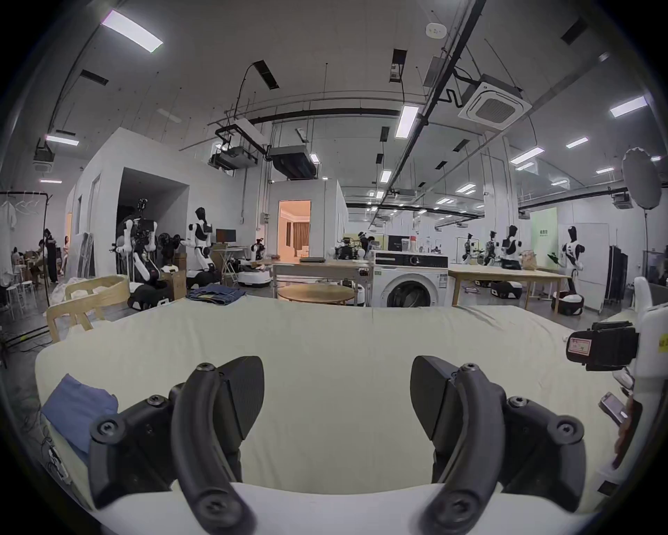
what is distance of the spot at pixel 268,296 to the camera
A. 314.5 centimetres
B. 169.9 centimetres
A. 314.5 centimetres
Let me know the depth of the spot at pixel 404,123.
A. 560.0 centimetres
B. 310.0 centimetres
B. 310.0 centimetres
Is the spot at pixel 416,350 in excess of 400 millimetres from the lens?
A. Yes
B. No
A. Yes
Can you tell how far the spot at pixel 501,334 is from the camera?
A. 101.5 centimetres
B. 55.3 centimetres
B. 55.3 centimetres
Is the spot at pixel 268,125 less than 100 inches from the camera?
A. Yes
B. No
B. No
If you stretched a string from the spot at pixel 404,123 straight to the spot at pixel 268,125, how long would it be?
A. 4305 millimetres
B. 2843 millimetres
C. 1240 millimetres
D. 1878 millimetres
A. 4305 millimetres
